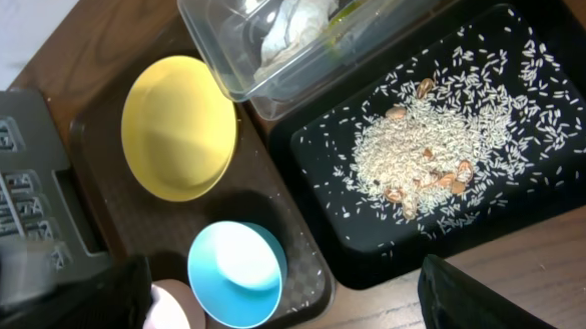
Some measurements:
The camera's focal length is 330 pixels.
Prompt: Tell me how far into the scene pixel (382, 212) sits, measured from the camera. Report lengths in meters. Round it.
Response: 0.34 meters

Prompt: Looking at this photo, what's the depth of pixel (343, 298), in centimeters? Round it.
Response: 36 centimeters

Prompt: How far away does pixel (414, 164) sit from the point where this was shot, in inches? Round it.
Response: 13 inches

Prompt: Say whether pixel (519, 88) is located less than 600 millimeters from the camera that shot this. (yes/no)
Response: yes

